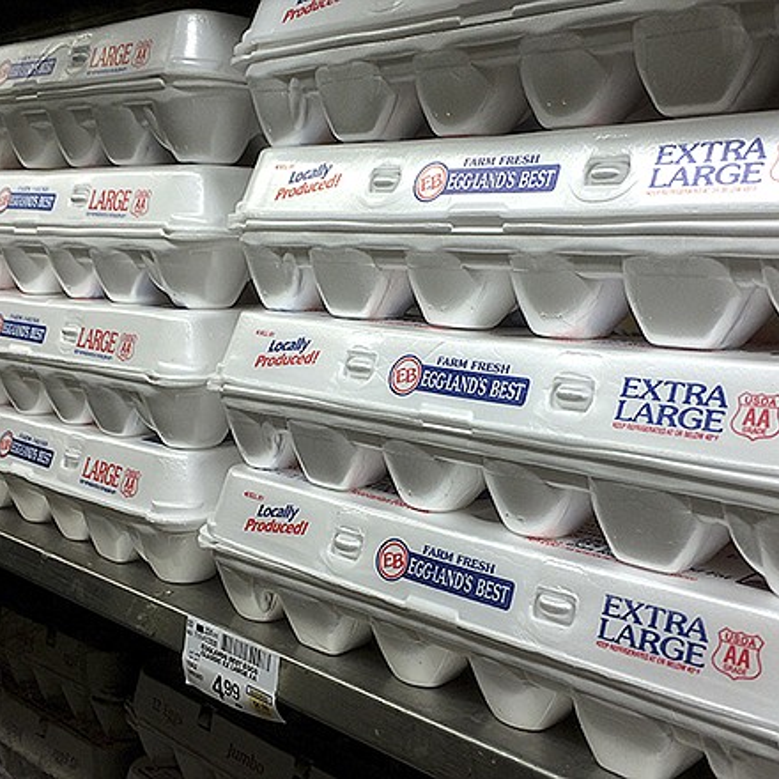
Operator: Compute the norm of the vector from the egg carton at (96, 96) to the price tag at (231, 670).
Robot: My estimate is 42.0 cm.
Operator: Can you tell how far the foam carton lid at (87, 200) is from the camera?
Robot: It's roughly 115.9 cm from the lens.
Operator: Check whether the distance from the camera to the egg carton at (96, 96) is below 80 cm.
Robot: No
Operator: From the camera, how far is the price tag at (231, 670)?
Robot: The price tag at (231, 670) sits about 101.9 cm away.
